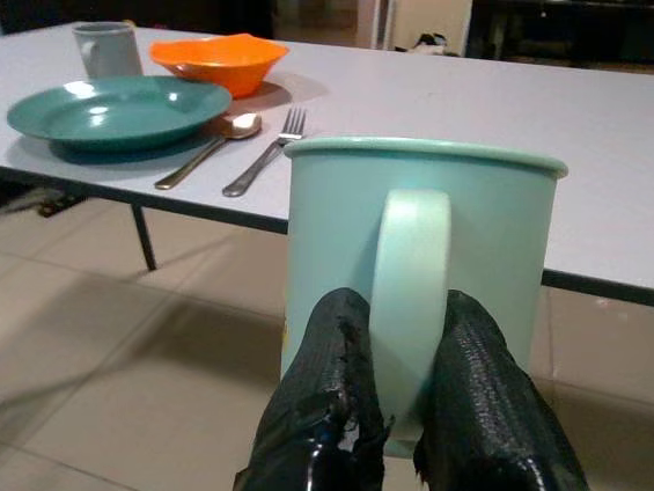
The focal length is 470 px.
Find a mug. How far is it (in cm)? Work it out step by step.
Location: (108, 46)
Edges: (80, 50), (136, 46)
Span in pixels = √((136 - 80)² + (50 - 46)²) = 56 px
Physical span ≈ 7.1 cm
Depth = focal length · physical span / span in pixels = 470 · 7.1 / 56 = 59.6 cm
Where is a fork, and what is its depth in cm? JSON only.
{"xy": [293, 127], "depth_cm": 54.5}
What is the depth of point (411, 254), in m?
0.078
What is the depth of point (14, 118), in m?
0.498
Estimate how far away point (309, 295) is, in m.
0.113
